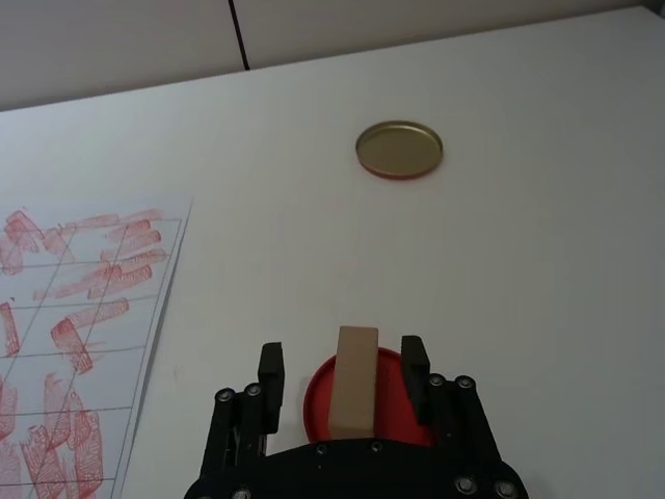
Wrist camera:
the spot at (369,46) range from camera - 40.9 cm.
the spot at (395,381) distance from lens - 20.5 cm.
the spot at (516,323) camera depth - 22.4 cm.
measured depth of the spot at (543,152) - 30.6 cm.
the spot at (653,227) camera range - 25.8 cm.
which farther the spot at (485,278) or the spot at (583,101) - The spot at (583,101).
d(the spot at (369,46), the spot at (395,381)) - 33.8 cm.
